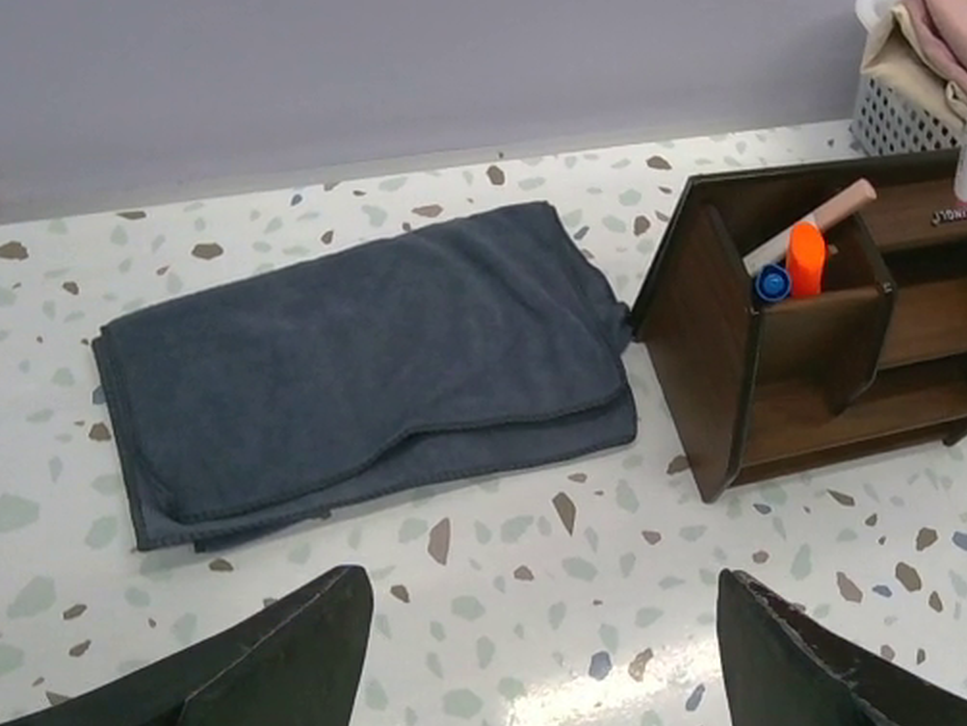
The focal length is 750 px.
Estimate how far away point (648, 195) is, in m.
0.569
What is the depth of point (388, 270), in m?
0.488
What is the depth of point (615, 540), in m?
0.439
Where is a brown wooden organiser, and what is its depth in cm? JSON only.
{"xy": [715, 357], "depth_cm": 40.1}
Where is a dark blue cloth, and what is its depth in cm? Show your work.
Position in the image: (357, 366)
Edge pixels: (116, 440), (627, 310)
Span in pixels = sqrt((627 - 116)^2 + (440 - 310)^2) = 527 px
Real span: about 31.3 cm
Depth = focal length * real span / span in pixels = 750 * 31.3 / 527 = 44.5 cm
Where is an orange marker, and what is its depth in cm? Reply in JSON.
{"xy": [808, 257], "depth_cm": 36.0}
